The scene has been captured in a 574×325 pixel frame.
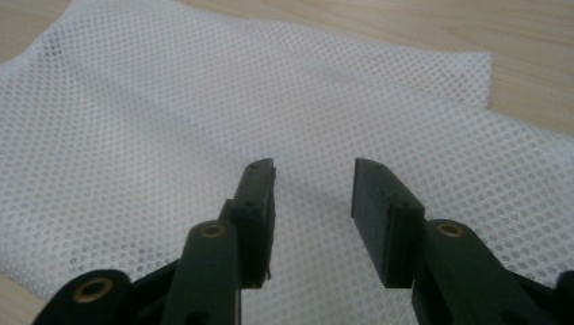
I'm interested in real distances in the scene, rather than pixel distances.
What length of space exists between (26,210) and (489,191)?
23.9cm

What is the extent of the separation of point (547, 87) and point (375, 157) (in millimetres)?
110

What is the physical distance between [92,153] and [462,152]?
0.705 ft

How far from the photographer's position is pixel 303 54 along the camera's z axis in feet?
0.633

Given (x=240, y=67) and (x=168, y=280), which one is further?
(x=240, y=67)

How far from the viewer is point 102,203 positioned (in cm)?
16.7

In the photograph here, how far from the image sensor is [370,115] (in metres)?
0.171

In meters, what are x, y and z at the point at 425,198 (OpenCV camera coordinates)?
(0.068, 0.018, 0.143)

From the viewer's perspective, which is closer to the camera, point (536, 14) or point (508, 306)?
point (508, 306)

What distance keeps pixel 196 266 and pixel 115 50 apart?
0.668ft

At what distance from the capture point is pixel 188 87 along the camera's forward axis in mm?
191

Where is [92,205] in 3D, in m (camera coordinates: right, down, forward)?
(-0.110, 0.024, 0.166)

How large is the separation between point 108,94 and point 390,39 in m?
0.190

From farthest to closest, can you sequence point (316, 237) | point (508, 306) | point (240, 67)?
point (240, 67)
point (316, 237)
point (508, 306)

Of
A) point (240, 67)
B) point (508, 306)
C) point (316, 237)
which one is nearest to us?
point (508, 306)

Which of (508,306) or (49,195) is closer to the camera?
(508,306)

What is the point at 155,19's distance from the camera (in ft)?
0.690

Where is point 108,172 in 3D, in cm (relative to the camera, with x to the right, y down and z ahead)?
(-10.8, 0.6, 17.8)

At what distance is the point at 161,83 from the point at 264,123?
0.077 meters

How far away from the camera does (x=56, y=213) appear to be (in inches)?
6.32

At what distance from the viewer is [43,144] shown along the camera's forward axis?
179mm

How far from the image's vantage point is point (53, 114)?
19.1cm

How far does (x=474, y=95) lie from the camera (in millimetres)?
172
